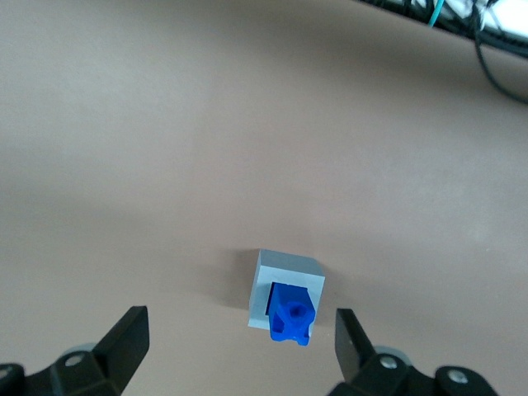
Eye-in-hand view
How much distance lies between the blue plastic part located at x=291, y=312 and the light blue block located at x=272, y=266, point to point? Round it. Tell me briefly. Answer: Best guess: 0.07 m.
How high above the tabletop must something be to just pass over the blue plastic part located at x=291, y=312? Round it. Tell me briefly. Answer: It reaches 0.15 m.
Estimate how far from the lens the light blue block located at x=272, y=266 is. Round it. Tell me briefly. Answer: I'd estimate 0.43 m.
